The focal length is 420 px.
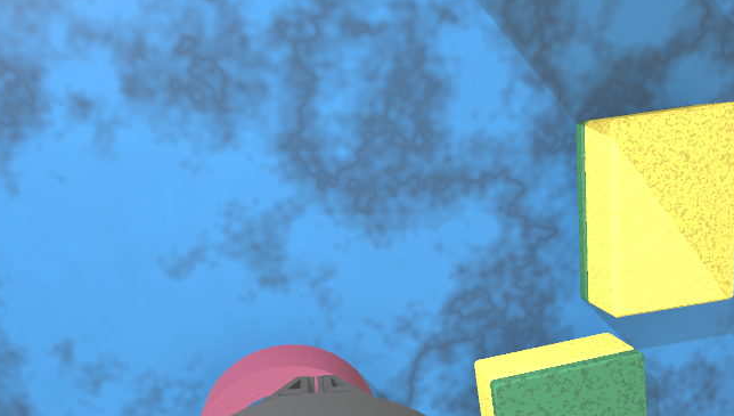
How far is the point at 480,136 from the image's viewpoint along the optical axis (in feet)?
0.789

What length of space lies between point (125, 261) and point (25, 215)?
0.183 feet

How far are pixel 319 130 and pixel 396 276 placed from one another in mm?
93

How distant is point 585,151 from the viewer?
0.798 ft

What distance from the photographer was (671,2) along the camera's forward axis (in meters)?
0.246

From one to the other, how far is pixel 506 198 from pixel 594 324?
0.099 m

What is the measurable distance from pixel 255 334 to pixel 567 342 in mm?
186

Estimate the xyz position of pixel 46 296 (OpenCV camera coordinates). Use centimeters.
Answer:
(-17.6, 4.9, 21.4)

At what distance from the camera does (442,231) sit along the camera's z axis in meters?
0.246

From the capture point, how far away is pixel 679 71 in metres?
0.254

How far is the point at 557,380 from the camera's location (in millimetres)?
241

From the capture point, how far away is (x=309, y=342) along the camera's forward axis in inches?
9.58

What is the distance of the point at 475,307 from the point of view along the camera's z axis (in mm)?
257

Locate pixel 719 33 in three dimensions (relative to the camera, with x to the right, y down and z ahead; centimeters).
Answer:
(19.0, -9.5, 25.4)
